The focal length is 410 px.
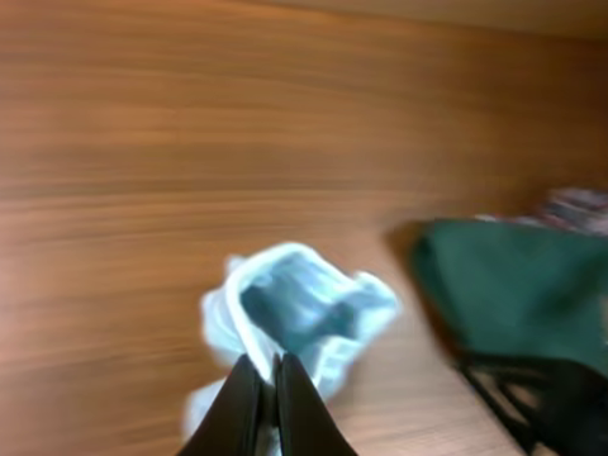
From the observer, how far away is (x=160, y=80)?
43.1 cm

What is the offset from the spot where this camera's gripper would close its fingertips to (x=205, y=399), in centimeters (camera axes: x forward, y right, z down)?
(29.0, -8.6, 13.0)

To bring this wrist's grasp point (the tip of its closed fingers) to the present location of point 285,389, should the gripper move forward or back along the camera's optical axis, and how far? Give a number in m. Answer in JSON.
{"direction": "back", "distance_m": 0.021}

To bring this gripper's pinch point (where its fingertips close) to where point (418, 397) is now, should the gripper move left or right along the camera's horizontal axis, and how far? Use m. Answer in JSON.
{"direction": "right", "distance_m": 0.135}

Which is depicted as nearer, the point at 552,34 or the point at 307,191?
the point at 307,191

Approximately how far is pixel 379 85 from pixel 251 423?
1.731 ft

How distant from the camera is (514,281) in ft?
1.567

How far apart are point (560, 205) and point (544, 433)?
394mm

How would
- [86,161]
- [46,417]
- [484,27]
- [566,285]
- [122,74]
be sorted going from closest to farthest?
[46,417]
[86,161]
[122,74]
[566,285]
[484,27]

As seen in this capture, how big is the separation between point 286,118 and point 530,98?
39.4 cm

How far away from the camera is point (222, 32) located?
18.47 inches

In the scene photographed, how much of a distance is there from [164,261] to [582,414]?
0.343m

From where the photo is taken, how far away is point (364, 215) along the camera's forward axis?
19.25 inches

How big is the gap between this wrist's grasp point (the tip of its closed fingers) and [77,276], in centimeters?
33.7

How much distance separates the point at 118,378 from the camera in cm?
36.1

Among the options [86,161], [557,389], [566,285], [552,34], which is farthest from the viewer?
[552,34]

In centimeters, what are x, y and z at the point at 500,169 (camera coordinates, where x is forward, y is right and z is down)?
(58.4, 26.9, -8.1)

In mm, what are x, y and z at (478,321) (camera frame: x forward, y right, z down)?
(469, 192, 103)

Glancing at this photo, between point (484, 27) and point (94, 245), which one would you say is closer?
point (94, 245)

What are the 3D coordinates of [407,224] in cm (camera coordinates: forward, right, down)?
(50.9, 12.3, -0.4)

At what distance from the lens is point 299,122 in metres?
0.482

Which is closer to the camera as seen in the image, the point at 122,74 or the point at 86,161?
the point at 86,161

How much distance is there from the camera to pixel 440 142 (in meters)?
0.554

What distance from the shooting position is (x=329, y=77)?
511 millimetres

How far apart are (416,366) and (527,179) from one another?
12.49 inches

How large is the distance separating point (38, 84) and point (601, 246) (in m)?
0.631

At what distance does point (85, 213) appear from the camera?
1.239ft
